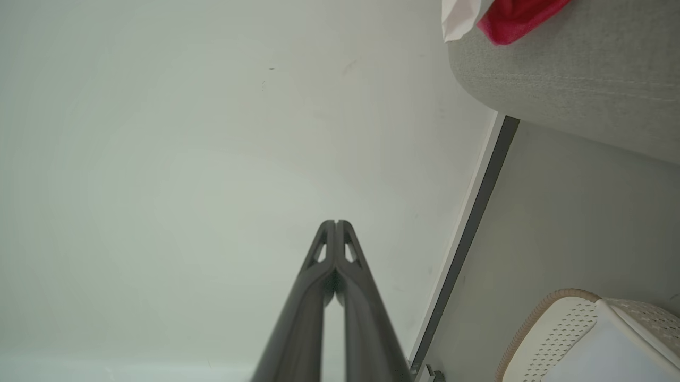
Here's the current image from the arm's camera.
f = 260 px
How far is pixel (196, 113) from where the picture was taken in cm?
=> The camera is 56.5 cm from pixel (196, 113).
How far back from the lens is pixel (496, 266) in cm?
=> 68.1 cm, roughly.
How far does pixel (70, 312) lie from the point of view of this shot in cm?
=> It's about 79.4 cm away.
